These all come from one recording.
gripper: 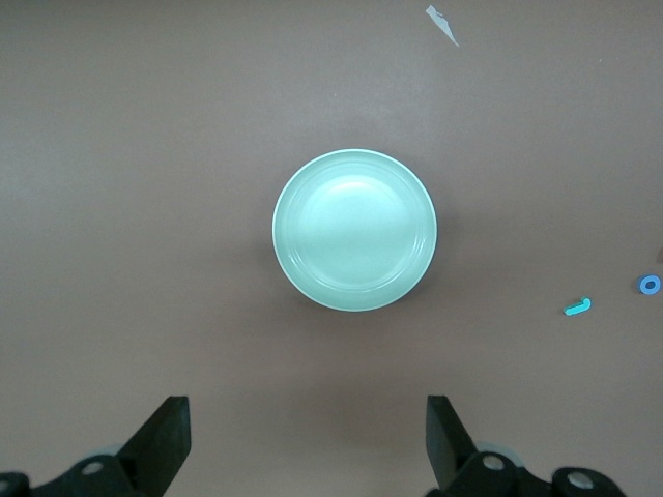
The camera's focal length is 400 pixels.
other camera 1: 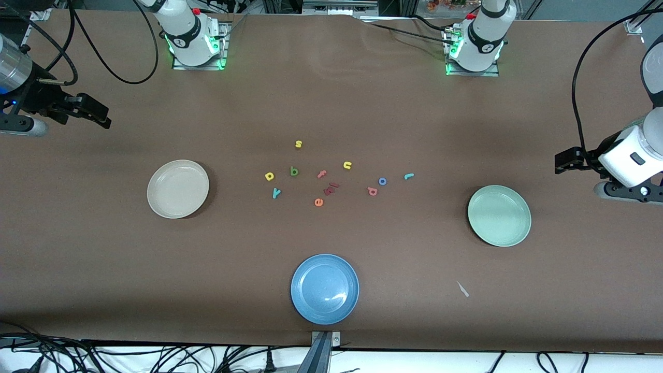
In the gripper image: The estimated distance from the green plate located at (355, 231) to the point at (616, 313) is fourteen inches.
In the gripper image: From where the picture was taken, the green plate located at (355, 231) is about twenty inches away.
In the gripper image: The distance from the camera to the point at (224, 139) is nineteen inches.
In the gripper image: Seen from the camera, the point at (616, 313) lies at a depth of twenty inches.
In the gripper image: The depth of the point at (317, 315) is twenty-one inches.
